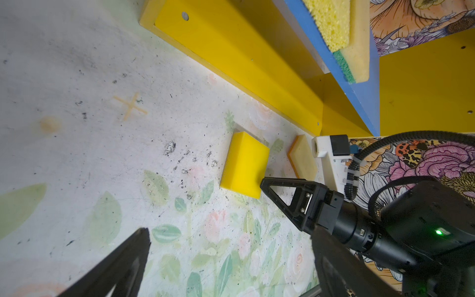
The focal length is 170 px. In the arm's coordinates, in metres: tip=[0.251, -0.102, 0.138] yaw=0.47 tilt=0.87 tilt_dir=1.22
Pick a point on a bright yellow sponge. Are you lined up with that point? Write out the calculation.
Bright yellow sponge: pixel (330, 11)
Going straight down, the gripper lands at: (154, 198)
Gap right in the picture: about 0.084 m
Gap up in the picture: about 0.156 m
Picture right, in the arm's axes = (cos(yaw), sin(yaw)) = (cos(0.47), sin(0.47)) = (0.892, 0.453)
Picture up, in the arm's axes = (-sin(yaw), cos(yaw)) = (-0.453, 0.892)
Move = gap right * picture right + gap up * picture up = 0.084 * (0.892, 0.453) + 0.156 * (-0.453, 0.892) = (0.004, 0.177) m
Target = tip + move = (0.251, -0.102) + (0.004, 0.177) = (0.255, 0.075) m
Length of the move = sqrt(0.004^2 + 0.177^2) = 0.177 m
Lined up (within 0.02 m)? 0.177 >= 0.02, so no
